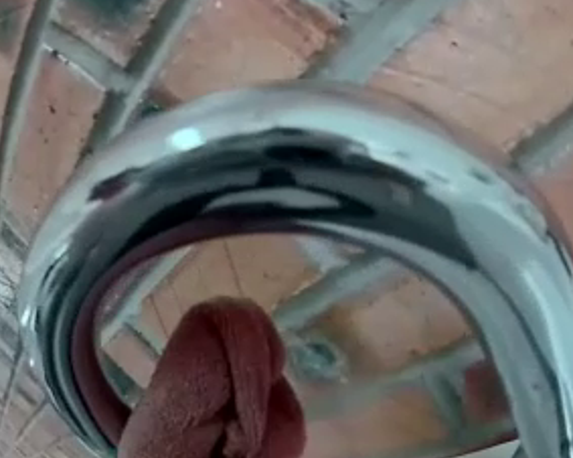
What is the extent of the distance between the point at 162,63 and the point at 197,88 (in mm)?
18

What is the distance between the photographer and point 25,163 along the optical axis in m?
0.142

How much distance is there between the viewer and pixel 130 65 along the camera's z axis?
119 mm

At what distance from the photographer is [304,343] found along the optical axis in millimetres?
154

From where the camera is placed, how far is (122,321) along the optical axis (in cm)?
17.4

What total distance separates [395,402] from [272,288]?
0.310ft

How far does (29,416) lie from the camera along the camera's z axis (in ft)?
1.023

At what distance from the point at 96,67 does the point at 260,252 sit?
111mm

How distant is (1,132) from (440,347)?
0.263 m

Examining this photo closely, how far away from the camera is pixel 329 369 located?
157mm

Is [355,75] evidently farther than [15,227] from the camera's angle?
No

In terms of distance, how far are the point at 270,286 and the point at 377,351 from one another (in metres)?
0.062

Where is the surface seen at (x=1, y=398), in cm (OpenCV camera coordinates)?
(-49.0, 27.0, 31.9)

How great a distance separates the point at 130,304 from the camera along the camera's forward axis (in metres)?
0.167

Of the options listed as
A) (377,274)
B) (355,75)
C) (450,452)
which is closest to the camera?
(355,75)

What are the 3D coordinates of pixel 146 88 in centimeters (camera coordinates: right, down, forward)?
(-5.3, -6.2, 12.2)

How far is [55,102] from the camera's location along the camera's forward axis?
0.418 feet

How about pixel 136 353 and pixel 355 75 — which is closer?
pixel 355 75

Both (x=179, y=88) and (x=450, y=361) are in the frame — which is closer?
(x=179, y=88)

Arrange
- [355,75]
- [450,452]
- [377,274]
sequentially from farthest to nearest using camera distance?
[450,452], [377,274], [355,75]

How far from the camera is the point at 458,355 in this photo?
0.140m

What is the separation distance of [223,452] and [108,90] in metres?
0.151

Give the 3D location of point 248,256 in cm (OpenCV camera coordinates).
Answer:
(-1.7, 1.2, 14.2)
